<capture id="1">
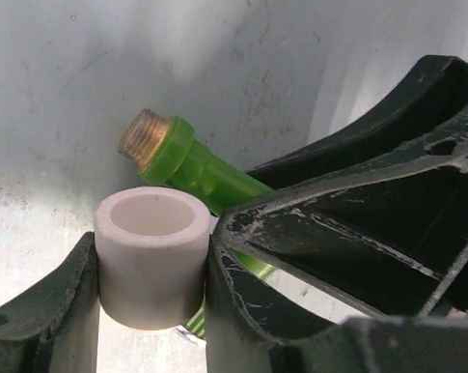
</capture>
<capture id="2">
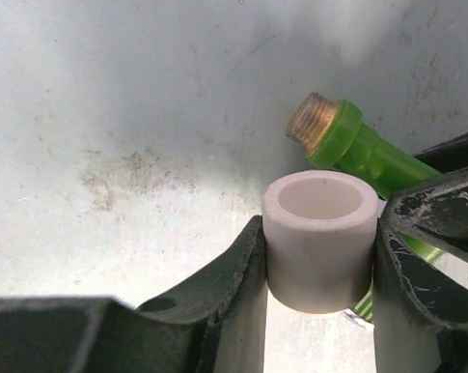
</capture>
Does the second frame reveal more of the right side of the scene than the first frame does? No.
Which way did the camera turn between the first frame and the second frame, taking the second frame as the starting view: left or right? Right.
